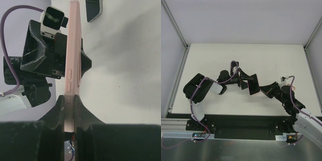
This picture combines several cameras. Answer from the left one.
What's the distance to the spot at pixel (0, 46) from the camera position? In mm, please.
715
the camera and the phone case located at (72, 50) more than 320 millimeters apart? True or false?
False
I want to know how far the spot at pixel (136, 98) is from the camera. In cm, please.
26.8
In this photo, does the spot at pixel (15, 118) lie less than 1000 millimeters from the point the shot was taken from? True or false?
True
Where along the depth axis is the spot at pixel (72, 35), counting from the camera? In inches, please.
5.8
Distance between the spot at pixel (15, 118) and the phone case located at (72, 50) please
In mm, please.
768
